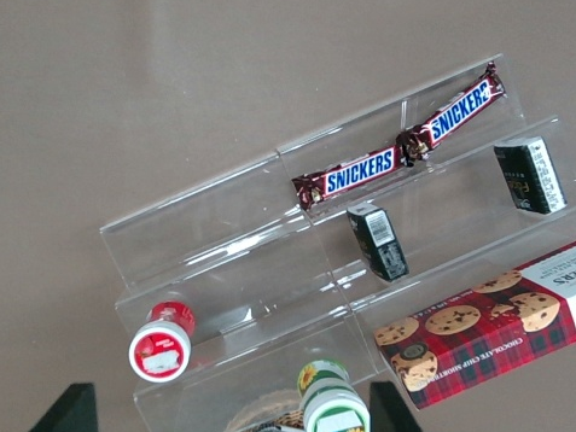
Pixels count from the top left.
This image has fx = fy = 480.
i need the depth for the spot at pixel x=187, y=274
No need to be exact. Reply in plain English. That's 562mm.
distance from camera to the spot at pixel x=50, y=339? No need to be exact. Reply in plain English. Close to 567mm.
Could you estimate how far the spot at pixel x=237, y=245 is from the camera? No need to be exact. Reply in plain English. The camera is 570mm from the spot at pixel x=237, y=245.
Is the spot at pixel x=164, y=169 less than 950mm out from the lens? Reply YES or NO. YES
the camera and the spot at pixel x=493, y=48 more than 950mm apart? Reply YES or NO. NO
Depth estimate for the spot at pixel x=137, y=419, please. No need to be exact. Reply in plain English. It's roughly 588mm from the lens.
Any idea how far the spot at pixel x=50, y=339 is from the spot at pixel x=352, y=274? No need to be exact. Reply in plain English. Around 374mm.
